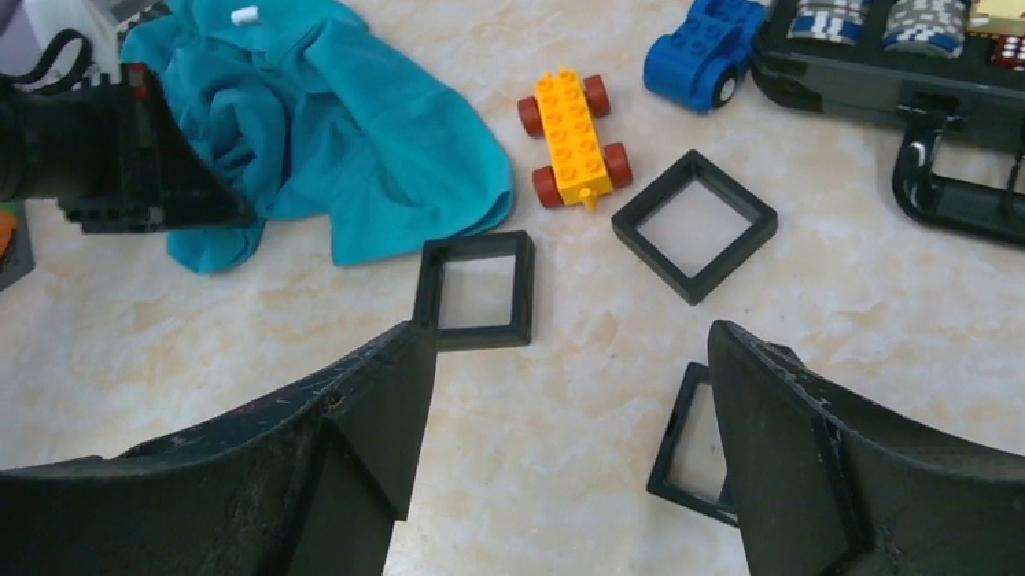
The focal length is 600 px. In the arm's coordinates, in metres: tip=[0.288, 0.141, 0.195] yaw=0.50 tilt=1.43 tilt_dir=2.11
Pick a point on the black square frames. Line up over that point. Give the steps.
Black square frames: pixel (472, 248)
Where the gripper would land: (660, 474)
Offset right in the image ≈ -0.110 m
Offset up in the image ≈ 0.142 m
Image right, in the arm's axes = (cos(yaw), sin(yaw)) = (cos(0.50), sin(0.50)) = (0.878, 0.479)
Image up, in the arm's axes = (-sin(yaw), cos(yaw)) = (-0.479, 0.878)
Move = offset right × image right + offset up × image up = -0.110 × (0.878, 0.479) + 0.142 × (-0.479, 0.878) = (-0.165, 0.072) m
New position = tip + move = (0.288, 0.141) + (-0.165, 0.072) = (0.123, 0.213) m
Length of the move = √((-0.165)² + 0.072²) = 0.180 m
Lined up to begin with (within 0.02 m)? 0.180 ≥ 0.02, so no
